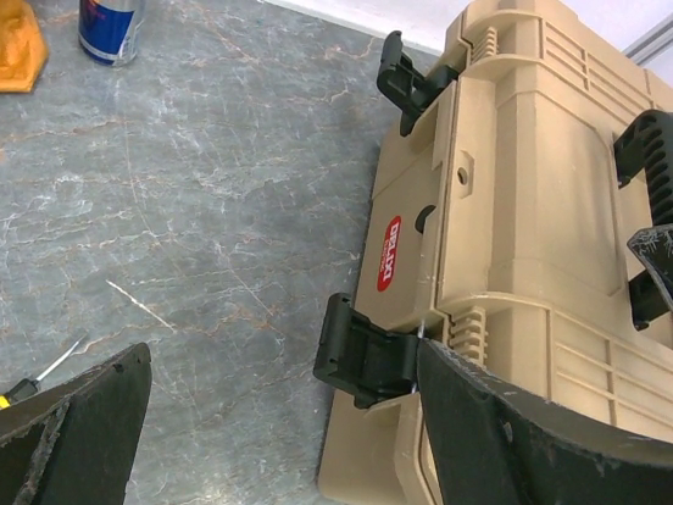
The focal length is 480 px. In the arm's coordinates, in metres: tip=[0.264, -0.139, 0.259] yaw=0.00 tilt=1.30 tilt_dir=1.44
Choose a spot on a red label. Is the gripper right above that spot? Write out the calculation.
Red label: at (393, 232)
Going straight down, the gripper lands at: (150, 440)
Error right in the image ≈ 0.163 m
Error up in the image ≈ 0.163 m
Image right, in the arm's axes = (cos(yaw), sin(yaw)) = (cos(0.00), sin(0.00)) = (1.000, 0.000)
Image up, in the arm's axes = (-sin(yaw), cos(yaw)) = (0.000, 1.000)
Move = error right * image right + error up * image up = 0.163 * (1.000, 0.000) + 0.163 * (0.000, 1.000) = (0.163, 0.163) m
New position = tip + move = (0.264, -0.139) + (0.163, 0.163) = (0.427, 0.024) m
Length of the move = sqrt(0.163^2 + 0.163^2) = 0.231 m
Lined up (within 0.02 m)? 0.231 >= 0.02, so no
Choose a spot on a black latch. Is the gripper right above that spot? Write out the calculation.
Black latch: at (365, 360)
Going straight down, the gripper lands at: (150, 440)
Error right in the image ≈ 0.098 m
Error up in the image ≈ 0.036 m
Image right, in the arm's axes = (cos(yaw), sin(yaw)) = (cos(0.00), sin(0.00)) = (1.000, 0.000)
Image up, in the arm's axes = (-sin(yaw), cos(yaw)) = (0.000, 1.000)
Move = error right * image right + error up * image up = 0.098 * (1.000, 0.000) + 0.036 * (0.000, 1.000) = (0.098, 0.036) m
New position = tip + move = (0.264, -0.139) + (0.098, 0.036) = (0.362, -0.103) m
Length of the move = sqrt(0.098^2 + 0.036^2) = 0.104 m
Lined up (within 0.02 m)? 0.104 >= 0.02, so no
